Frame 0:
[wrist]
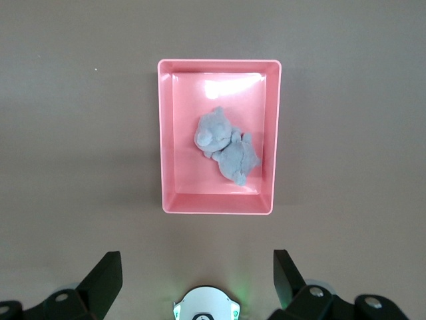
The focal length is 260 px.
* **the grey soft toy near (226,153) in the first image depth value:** 586 mm
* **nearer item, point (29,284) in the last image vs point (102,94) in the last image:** point (102,94) in the last image
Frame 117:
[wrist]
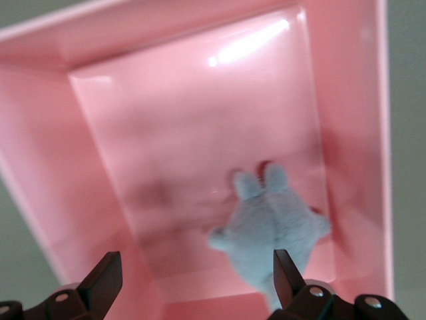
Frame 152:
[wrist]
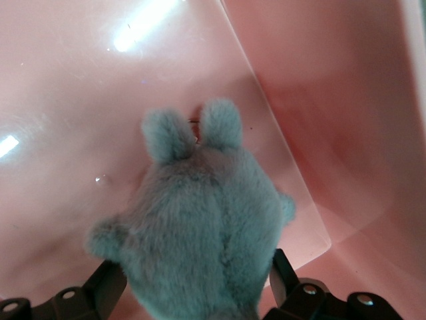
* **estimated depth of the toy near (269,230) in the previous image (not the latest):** 228 mm
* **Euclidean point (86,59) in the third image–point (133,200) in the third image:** 76 mm
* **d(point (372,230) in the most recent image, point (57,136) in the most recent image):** 174 mm
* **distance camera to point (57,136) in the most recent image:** 143 mm
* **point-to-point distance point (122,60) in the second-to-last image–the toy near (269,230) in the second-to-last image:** 203 mm
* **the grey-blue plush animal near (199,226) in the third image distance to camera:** 114 mm
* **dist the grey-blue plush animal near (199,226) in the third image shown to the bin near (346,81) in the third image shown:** 80 mm
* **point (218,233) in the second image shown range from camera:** 253 mm
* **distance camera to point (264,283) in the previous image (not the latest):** 232 mm
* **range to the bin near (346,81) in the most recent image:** 80 mm
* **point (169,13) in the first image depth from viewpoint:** 567 mm
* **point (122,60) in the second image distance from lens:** 234 mm
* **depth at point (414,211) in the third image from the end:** 657 mm
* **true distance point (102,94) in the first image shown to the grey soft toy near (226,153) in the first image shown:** 329 mm
